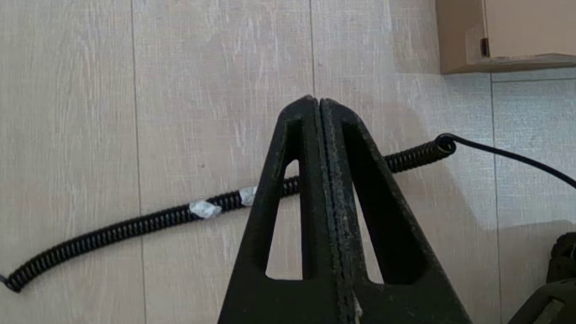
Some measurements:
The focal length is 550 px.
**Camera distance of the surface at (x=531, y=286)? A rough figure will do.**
26 inches

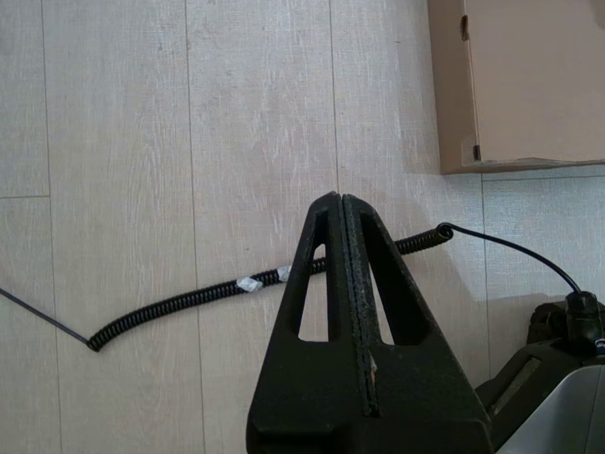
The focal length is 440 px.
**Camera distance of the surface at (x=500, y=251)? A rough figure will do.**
26 inches

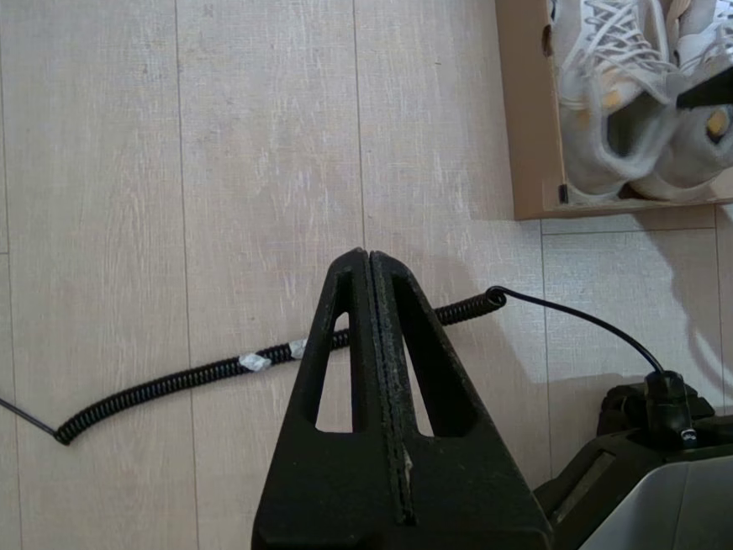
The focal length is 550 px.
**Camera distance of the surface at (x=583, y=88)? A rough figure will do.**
23 inches

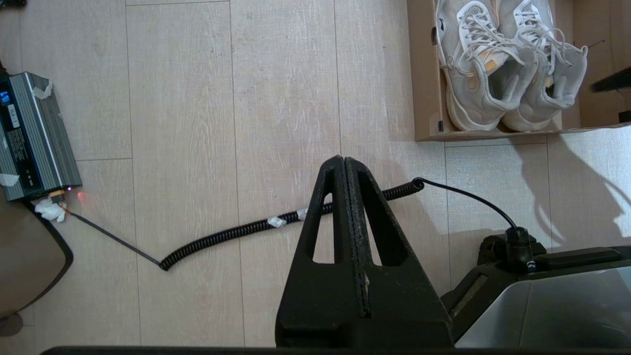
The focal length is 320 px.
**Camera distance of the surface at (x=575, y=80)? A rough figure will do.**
21 inches

